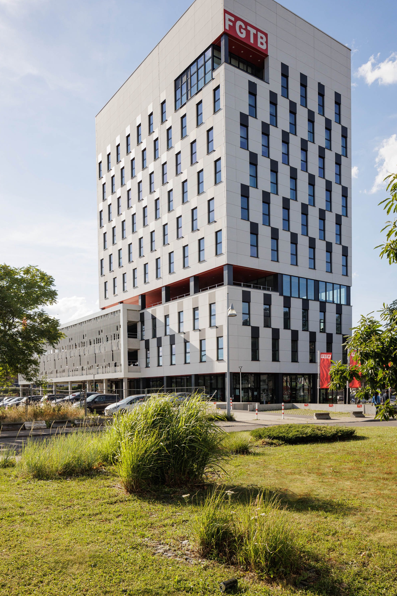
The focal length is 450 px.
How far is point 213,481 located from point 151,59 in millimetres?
57753

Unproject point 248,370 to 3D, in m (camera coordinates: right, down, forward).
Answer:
(4.74, 6.86, 43.38)

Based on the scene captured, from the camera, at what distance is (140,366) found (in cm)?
5785

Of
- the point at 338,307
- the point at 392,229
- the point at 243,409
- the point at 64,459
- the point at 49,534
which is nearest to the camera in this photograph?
the point at 49,534

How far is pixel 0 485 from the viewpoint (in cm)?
1002

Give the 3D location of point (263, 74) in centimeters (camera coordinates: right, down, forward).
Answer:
(699, -2408, 4778)

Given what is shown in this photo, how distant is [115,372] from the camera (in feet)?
195

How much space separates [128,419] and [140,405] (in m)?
0.50

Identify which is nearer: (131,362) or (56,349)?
(131,362)

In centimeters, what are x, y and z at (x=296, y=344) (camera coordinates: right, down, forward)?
(1042, 491, 4825)

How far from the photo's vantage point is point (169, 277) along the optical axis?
52.3m

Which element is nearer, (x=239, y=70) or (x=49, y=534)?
(x=49, y=534)

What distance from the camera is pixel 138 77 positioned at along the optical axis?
59643 mm

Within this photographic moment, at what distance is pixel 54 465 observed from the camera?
35.3 ft

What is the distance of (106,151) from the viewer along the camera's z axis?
226 ft

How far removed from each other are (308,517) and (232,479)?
297 centimetres

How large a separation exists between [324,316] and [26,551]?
48.4 meters

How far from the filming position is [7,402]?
61.1 m

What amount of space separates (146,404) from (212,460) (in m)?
1.85

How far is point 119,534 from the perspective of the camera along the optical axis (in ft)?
21.9

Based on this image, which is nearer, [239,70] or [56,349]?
[239,70]

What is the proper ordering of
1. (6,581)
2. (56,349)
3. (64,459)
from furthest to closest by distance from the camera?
(56,349)
(64,459)
(6,581)

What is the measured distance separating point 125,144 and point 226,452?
59729mm
